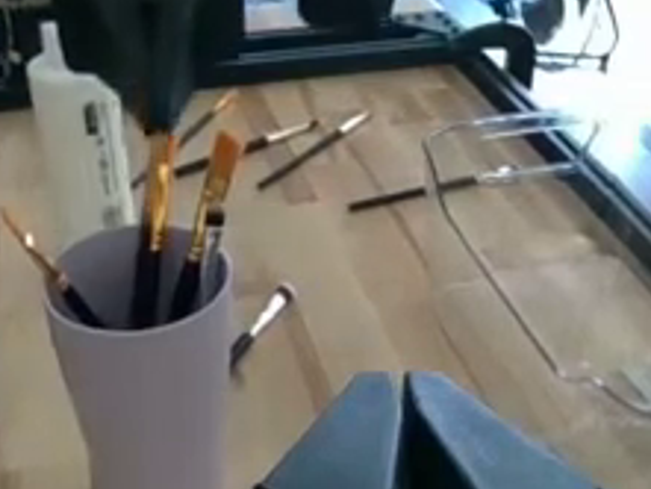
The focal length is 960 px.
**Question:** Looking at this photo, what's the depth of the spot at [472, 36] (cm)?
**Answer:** It's about 86.9cm away.

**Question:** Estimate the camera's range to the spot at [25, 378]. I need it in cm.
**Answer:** Roughly 52.2cm.

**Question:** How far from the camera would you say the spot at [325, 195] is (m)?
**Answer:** Somewhere near 0.686m.

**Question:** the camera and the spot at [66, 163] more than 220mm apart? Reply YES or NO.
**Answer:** YES

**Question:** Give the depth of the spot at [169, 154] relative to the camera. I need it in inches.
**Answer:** The camera is 14.1in from the spot at [169, 154].

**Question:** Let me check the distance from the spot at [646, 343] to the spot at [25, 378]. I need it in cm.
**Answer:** That's roughly 35.5cm.

